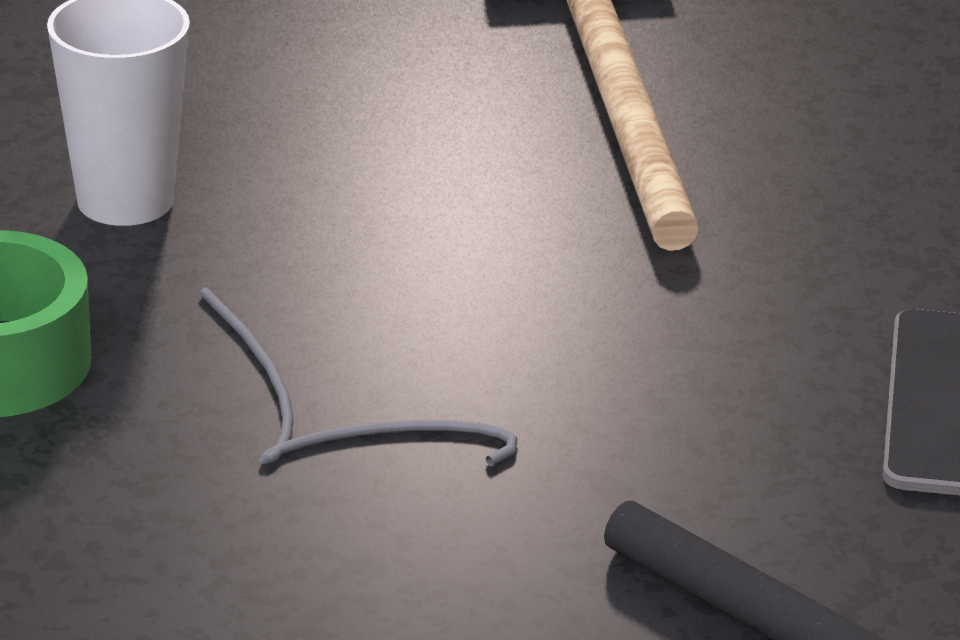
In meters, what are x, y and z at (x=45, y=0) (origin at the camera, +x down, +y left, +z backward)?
(-0.191, 0.259, -2.098)

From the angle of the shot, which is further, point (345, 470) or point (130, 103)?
point (130, 103)

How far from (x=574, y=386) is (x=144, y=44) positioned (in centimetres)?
31.5

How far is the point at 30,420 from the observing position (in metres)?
1.735

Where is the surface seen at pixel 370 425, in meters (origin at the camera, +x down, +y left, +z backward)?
(0.052, 0.054, -1.729)

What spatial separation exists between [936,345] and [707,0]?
394 millimetres

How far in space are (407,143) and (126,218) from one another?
0.576 ft

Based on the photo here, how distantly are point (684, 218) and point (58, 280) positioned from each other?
1.104ft

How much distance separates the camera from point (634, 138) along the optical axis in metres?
1.931

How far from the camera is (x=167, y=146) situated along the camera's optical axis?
1.871 m

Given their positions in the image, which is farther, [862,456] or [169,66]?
[169,66]

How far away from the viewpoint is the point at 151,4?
6.162ft

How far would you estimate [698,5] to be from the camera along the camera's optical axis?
2110 mm

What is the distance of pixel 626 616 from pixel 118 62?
1.391 ft

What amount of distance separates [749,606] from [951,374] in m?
0.235

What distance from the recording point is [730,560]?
1.611m

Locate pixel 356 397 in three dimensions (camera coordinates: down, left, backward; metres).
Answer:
(0.039, 0.062, -1.758)

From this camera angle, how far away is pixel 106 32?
6.192 feet

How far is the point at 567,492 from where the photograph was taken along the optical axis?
1695 mm

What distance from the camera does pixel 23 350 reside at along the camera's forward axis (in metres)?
1.720
